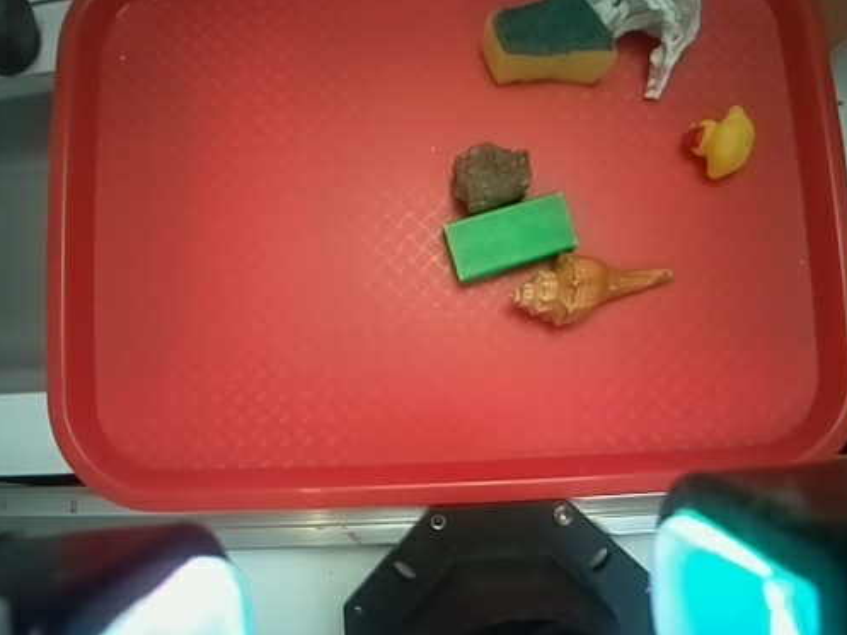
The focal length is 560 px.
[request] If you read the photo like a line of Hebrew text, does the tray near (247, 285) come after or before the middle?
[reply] After
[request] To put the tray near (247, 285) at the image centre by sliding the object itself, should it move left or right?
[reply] Right
